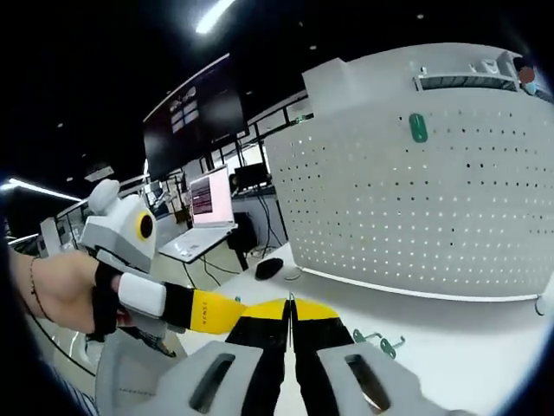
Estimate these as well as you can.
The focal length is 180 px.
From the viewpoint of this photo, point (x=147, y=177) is 4.413 metres away.
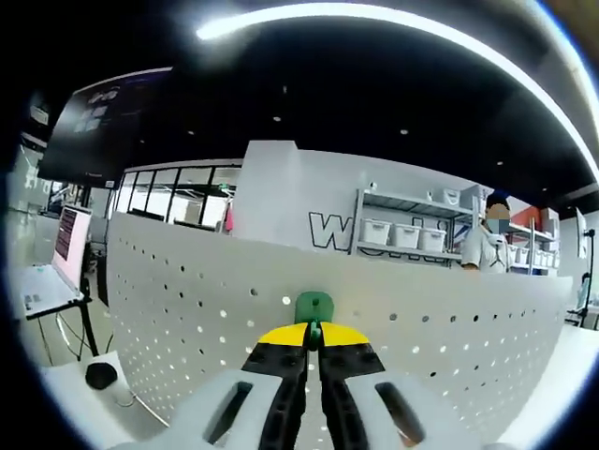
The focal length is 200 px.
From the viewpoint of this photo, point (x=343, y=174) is 2.693 metres away.
